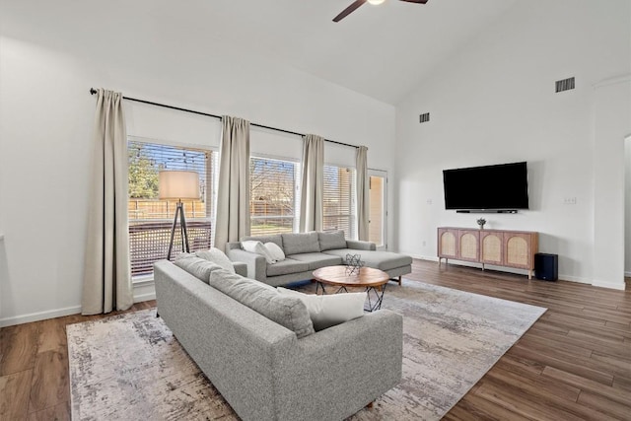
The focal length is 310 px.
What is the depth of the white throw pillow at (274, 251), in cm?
449.2
